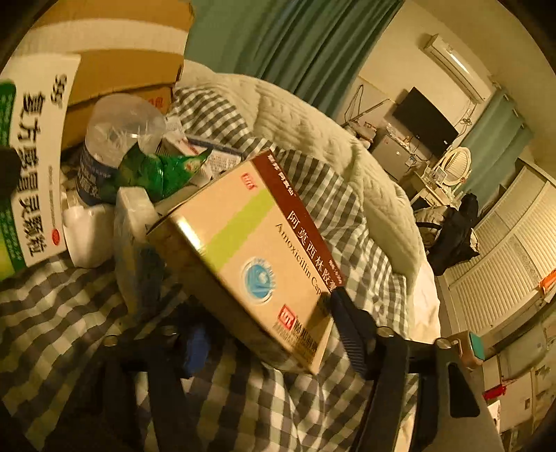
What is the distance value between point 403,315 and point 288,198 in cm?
23.6

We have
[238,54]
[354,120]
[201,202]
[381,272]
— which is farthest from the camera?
[354,120]

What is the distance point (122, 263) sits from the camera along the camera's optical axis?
9.3 cm

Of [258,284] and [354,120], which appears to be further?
[354,120]

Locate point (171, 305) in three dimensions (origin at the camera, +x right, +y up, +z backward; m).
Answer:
(-0.071, -0.049, -0.125)

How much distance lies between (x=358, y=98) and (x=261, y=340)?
7.660ft

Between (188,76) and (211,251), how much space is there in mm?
482

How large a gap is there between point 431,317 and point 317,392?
1.699 ft

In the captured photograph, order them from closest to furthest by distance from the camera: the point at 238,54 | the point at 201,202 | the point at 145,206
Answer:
the point at 201,202 → the point at 145,206 → the point at 238,54

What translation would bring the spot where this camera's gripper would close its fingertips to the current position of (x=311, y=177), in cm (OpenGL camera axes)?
(4.7, 11.4, -17.0)

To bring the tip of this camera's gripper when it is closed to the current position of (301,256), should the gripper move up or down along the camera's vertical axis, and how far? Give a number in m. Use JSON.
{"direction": "up", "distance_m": 0.024}

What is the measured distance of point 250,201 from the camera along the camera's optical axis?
9.1 centimetres

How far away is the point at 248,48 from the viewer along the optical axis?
1.29m

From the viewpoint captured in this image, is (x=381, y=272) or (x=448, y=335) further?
(x=448, y=335)

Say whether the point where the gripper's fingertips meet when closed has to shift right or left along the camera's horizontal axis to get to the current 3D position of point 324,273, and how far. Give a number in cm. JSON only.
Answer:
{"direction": "right", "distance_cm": 2.6}

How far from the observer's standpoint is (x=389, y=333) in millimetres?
71

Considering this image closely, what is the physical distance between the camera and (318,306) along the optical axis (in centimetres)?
10.6

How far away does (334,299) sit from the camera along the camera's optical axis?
10.5 cm

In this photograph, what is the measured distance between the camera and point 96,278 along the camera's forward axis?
0.333 ft

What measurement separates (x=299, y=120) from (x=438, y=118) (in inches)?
88.79

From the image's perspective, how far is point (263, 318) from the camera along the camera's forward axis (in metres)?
0.08

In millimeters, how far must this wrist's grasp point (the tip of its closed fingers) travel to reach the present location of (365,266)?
107

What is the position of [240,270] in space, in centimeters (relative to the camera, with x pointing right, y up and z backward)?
(-1.3, -1.4, -7.6)

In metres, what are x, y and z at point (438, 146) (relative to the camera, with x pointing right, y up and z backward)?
(1.744, 0.930, -1.698)

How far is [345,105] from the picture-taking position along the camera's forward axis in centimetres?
184.5

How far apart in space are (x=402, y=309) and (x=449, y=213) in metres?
1.53
